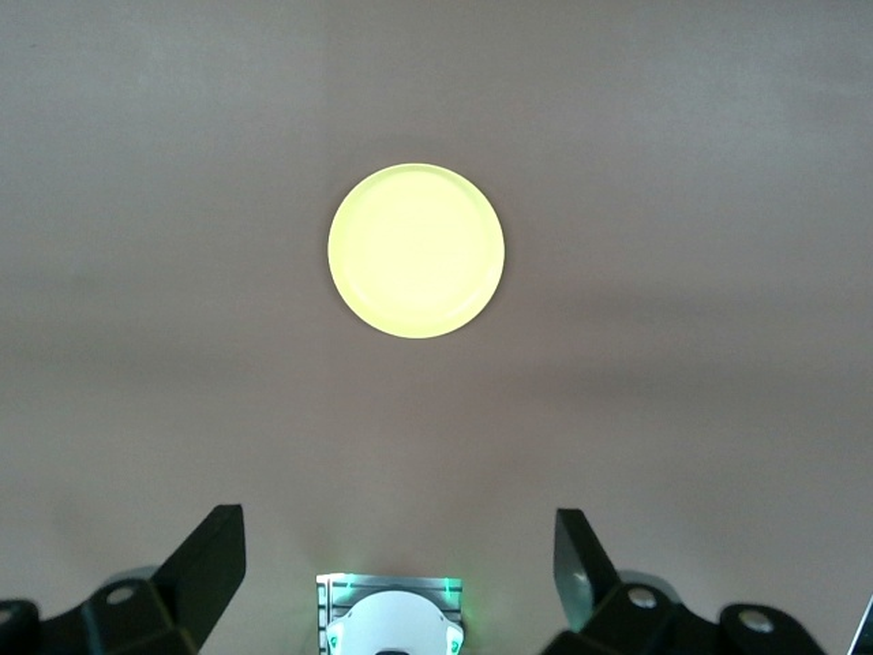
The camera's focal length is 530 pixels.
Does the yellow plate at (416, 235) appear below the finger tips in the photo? No.
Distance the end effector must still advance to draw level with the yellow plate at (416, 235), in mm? It's 413 mm.
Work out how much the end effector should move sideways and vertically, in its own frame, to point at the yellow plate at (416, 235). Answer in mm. Shift 10 mm left and 113 mm up.
